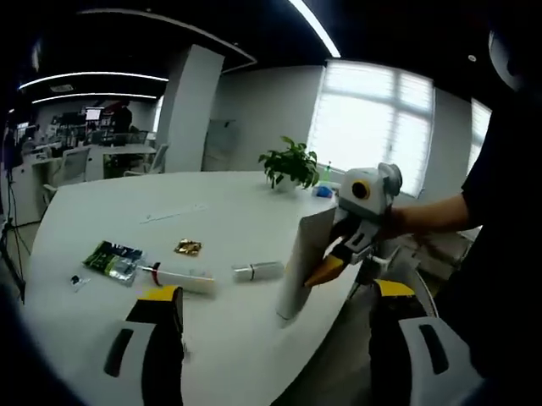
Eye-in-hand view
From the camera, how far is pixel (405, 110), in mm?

1710mm

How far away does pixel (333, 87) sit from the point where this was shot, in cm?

223.2cm

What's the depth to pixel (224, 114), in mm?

3474mm

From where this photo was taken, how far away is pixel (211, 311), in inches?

10.6in

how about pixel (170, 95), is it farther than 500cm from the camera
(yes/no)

no

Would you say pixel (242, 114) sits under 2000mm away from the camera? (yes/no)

no

